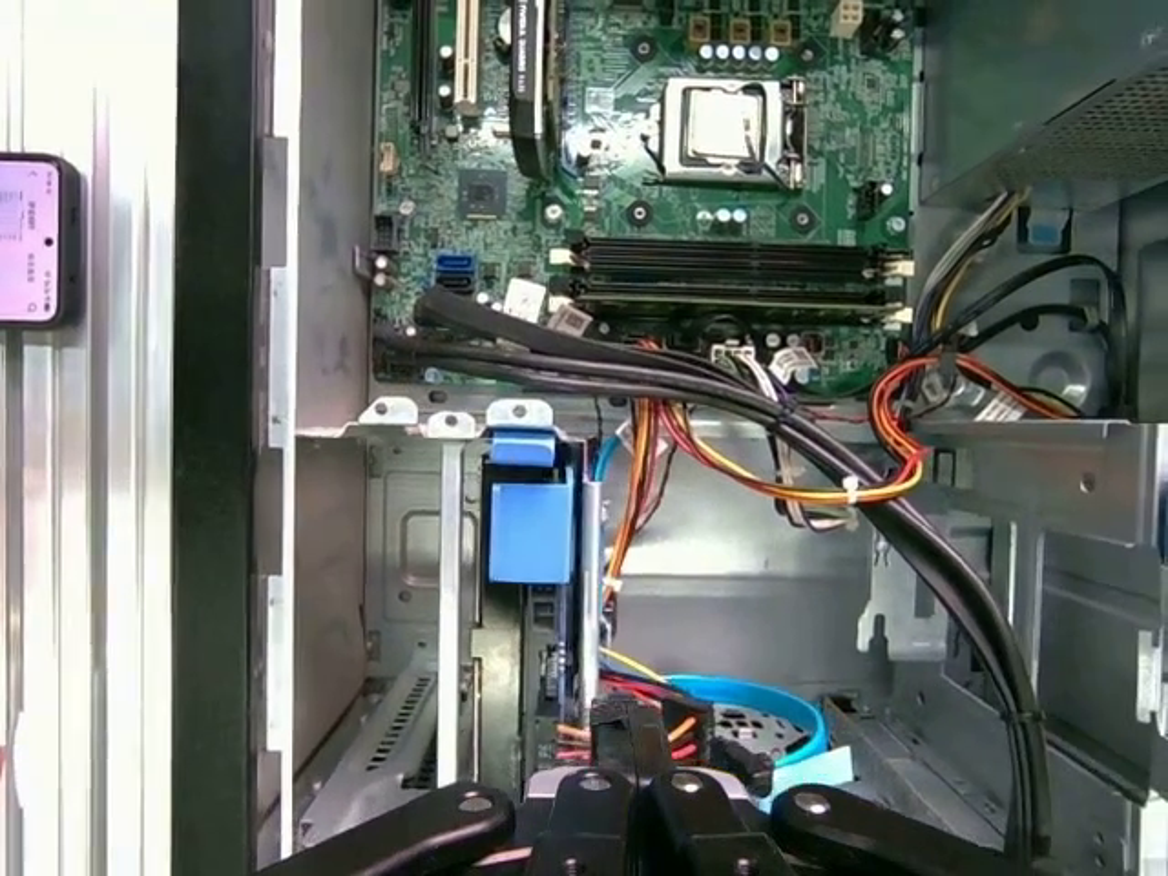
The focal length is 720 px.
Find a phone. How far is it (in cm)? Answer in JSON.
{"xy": [33, 238], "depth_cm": 32.4}
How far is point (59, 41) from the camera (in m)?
0.335
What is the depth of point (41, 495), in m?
0.341
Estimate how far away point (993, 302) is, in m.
0.316
